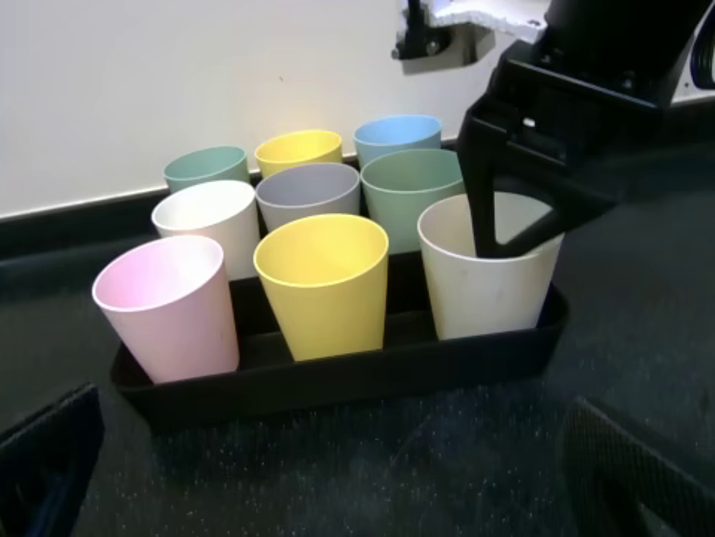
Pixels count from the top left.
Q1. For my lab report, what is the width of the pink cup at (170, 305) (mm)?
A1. 69

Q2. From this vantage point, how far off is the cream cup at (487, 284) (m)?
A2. 0.252

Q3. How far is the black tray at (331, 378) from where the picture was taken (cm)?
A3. 27.6

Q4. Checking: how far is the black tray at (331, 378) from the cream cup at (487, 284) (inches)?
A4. 3.9

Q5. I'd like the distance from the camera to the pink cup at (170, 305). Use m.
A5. 0.255

